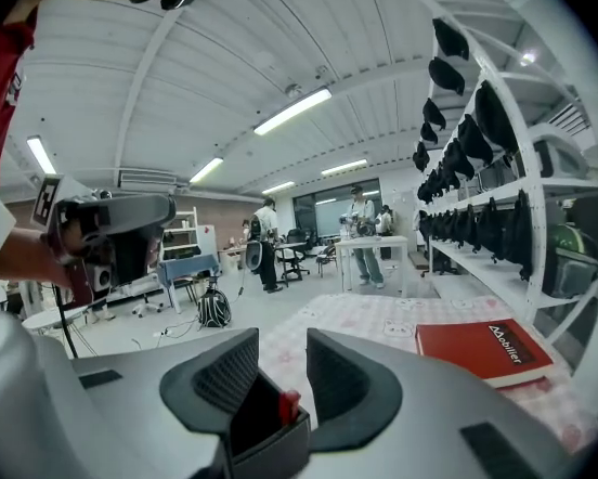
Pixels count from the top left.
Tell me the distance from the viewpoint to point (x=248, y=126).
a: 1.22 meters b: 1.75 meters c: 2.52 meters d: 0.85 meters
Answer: c: 2.52 meters
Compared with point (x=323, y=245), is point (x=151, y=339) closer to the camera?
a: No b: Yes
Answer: b: Yes
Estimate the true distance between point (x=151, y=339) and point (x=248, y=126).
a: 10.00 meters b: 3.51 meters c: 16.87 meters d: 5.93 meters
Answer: b: 3.51 meters
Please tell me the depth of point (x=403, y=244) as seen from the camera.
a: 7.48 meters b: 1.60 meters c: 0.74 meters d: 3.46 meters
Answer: b: 1.60 meters
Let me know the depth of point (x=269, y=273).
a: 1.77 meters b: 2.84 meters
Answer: b: 2.84 meters
